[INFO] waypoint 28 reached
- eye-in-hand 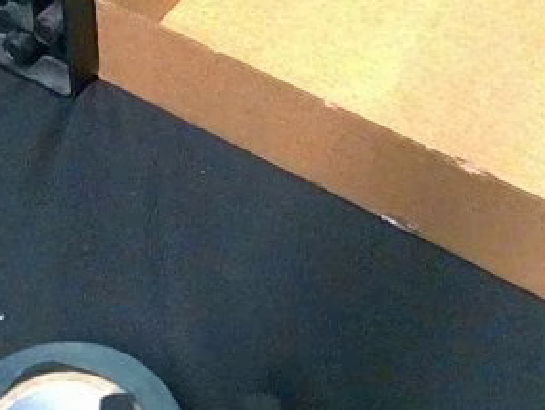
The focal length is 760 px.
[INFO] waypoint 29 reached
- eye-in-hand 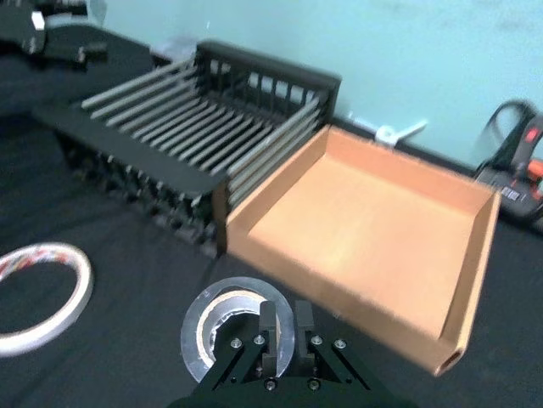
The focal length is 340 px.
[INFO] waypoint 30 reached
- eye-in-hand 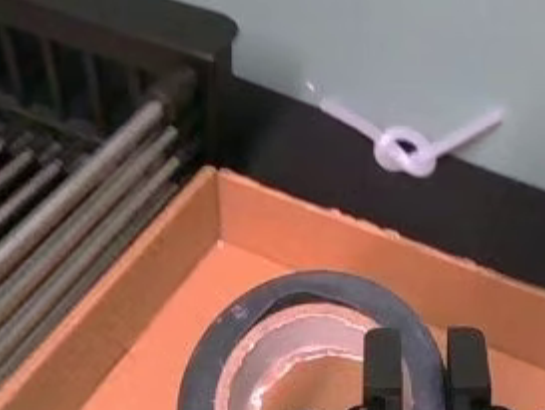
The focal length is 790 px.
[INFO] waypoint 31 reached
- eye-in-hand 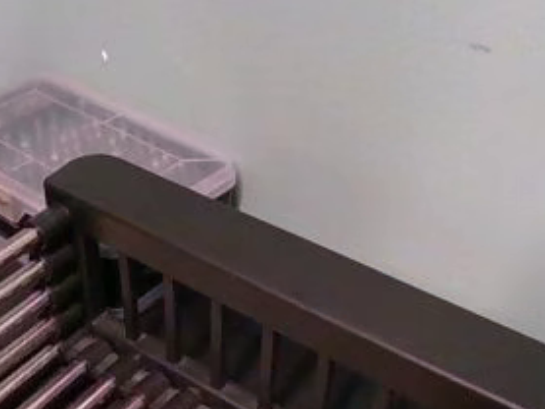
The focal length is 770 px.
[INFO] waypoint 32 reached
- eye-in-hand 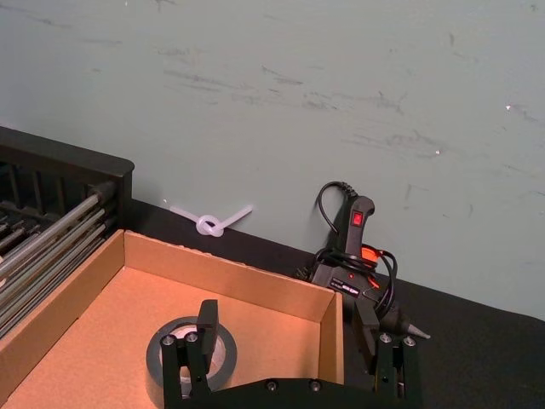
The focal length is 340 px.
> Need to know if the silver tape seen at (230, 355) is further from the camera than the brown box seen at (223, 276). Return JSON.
{"value": false}
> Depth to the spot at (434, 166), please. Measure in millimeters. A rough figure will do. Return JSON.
{"value_mm": 309}
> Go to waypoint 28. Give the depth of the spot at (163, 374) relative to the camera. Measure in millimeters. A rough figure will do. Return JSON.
{"value_mm": 205}
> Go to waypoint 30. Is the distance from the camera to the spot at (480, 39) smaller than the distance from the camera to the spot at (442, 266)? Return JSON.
{"value": false}
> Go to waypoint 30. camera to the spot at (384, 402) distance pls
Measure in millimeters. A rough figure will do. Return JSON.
{"value_mm": 164}
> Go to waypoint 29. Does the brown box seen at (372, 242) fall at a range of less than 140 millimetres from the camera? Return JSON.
{"value": false}
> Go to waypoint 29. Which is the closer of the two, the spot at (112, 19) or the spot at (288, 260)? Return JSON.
{"value": "spot at (288, 260)"}
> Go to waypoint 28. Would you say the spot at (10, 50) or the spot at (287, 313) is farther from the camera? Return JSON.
{"value": "spot at (10, 50)"}
